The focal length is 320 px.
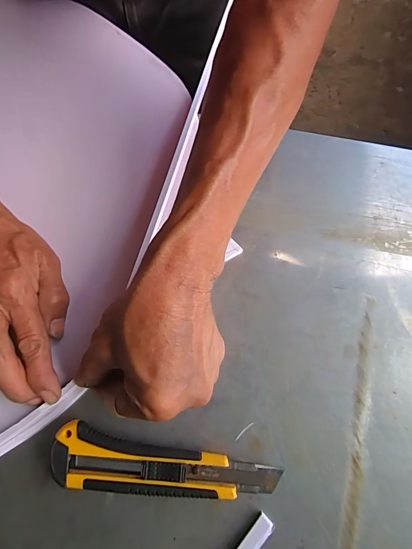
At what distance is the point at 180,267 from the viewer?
19.3cm

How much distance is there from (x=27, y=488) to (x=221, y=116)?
304 millimetres

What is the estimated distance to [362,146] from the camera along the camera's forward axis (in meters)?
0.33

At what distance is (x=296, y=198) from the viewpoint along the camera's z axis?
12.59 inches

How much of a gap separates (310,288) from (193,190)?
14.8cm

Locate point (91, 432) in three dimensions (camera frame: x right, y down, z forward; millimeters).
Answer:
(-85, 117, 238)

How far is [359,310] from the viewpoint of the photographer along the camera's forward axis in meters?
0.28

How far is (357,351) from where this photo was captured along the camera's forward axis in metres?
0.27

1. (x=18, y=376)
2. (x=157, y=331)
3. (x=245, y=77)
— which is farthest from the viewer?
(x=18, y=376)

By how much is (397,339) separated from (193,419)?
18.1cm

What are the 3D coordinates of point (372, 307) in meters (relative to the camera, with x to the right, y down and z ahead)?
(0.143, 0.029, 0.277)

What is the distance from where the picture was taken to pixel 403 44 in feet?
4.69

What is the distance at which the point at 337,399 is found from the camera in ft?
0.83

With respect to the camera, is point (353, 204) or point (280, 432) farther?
point (353, 204)

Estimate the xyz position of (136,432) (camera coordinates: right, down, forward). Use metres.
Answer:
(-0.055, 0.125, 0.254)

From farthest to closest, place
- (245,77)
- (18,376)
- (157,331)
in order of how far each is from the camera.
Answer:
1. (18,376)
2. (245,77)
3. (157,331)

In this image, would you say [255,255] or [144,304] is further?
[255,255]

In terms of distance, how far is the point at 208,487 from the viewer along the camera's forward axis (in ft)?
0.74

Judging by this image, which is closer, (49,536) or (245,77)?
(245,77)

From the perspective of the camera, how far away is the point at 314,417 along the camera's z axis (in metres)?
0.25

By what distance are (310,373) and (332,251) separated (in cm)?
11.2

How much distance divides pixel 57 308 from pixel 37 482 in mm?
132

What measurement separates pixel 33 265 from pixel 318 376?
24.5cm
